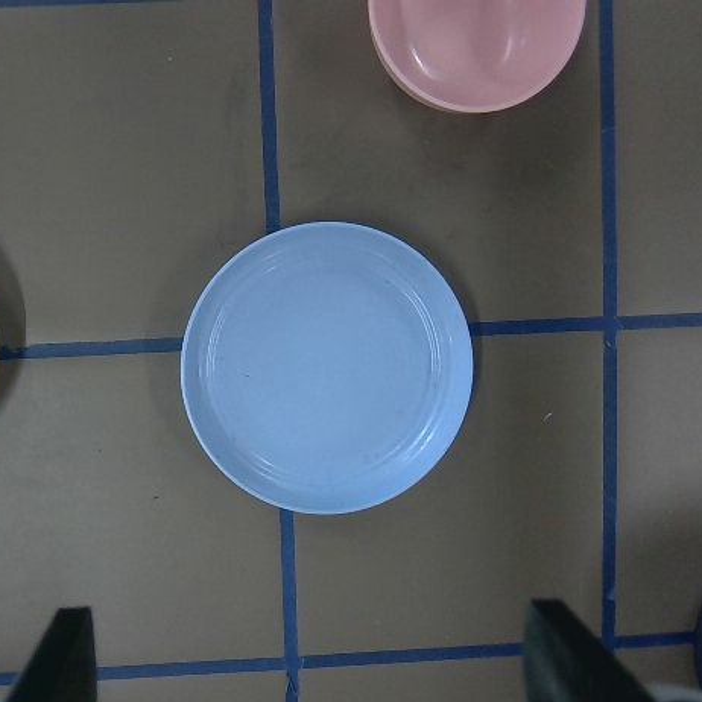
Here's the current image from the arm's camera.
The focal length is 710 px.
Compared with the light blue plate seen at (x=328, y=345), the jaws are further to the left in the image.
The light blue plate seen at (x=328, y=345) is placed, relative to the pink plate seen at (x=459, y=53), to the left in this shot.
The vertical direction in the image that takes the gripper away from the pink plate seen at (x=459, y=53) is down.
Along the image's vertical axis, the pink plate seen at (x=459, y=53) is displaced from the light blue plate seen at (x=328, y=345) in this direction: up.
